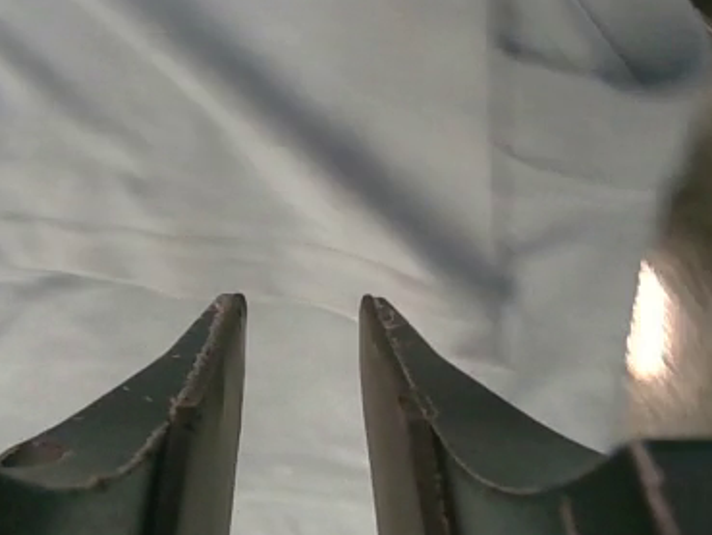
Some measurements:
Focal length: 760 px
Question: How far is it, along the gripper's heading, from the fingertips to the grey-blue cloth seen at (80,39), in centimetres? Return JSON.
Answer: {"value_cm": 13.0}

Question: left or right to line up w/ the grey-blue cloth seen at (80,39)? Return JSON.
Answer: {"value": "left"}

